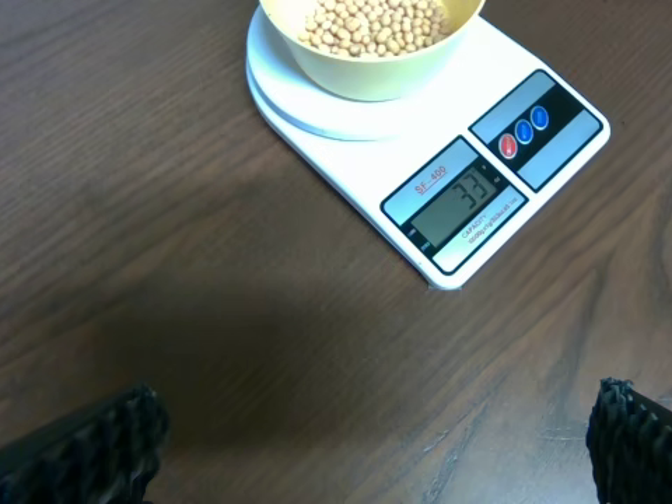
Input: Tell me whether the bowl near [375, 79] is above or below the gripper axis in the wrist view, and how far. In inches, please.
Output: 2.0 up
Input: Check whether the end effector's approach axis comes within 0.9 inches of the scale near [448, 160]. Yes or no?
Output: no
Input: Teleop check — nudging the hand 10 inches forward, would it still be short of the scale? Yes or no?
Output: no
Input: To get my fingers lined up with the bowl, which way and how far do I move sideways (inches)?
Output: 0.1 to the left
Input: Forward distance along the approach axis, fingertips to the bowl (inches)? Leave out the unit.
Output: 6.8
